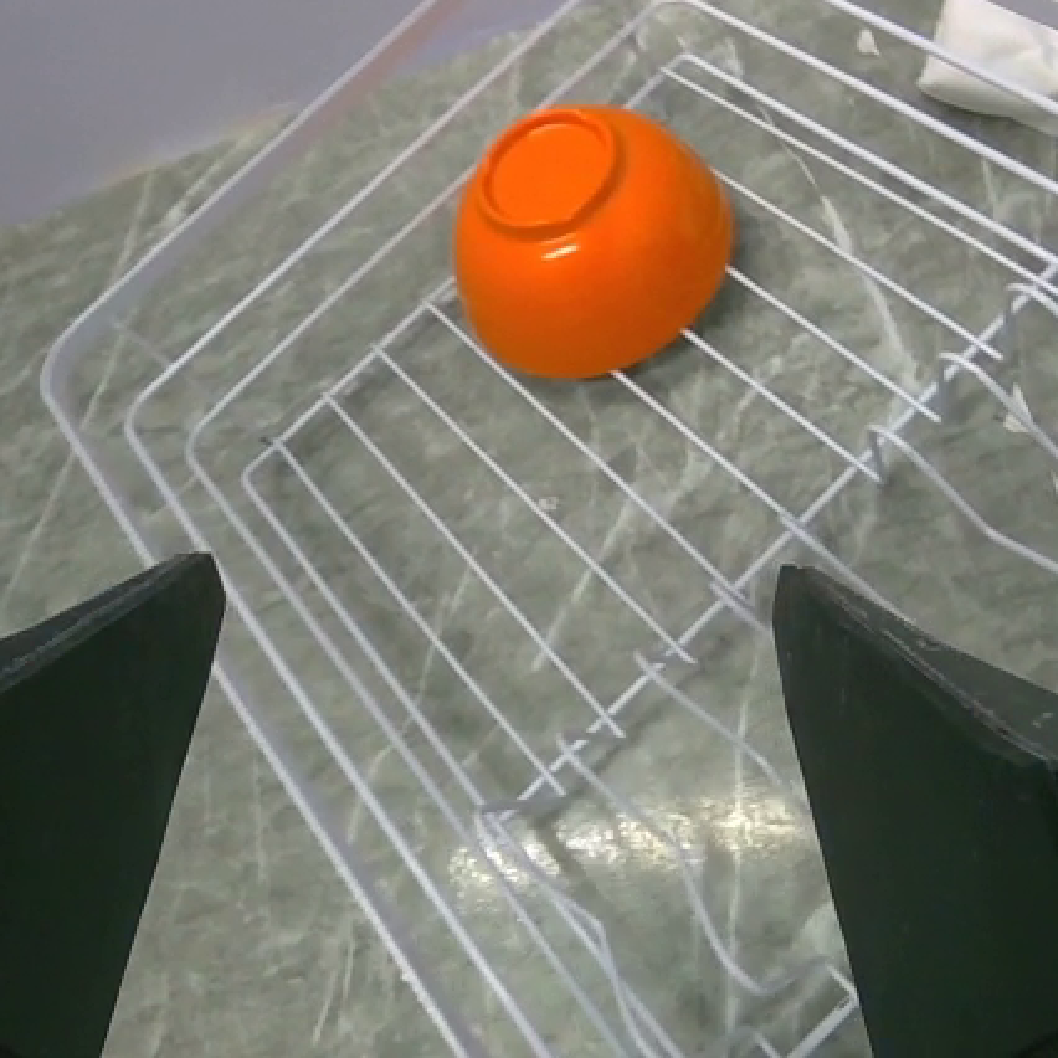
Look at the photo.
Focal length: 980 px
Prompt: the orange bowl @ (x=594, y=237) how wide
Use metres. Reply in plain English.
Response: The span of the orange bowl @ (x=594, y=237) from edge to edge is 0.106 metres.

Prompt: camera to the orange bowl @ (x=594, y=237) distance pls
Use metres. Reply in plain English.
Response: The depth of the orange bowl @ (x=594, y=237) is 0.346 metres.

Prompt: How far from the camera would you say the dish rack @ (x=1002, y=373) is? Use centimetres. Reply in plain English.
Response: The dish rack @ (x=1002, y=373) sits 35.4 centimetres from the camera.

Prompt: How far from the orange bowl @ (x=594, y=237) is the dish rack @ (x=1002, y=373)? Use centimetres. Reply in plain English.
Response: The direct distance between the dish rack @ (x=1002, y=373) and the orange bowl @ (x=594, y=237) works out to 15.7 centimetres.

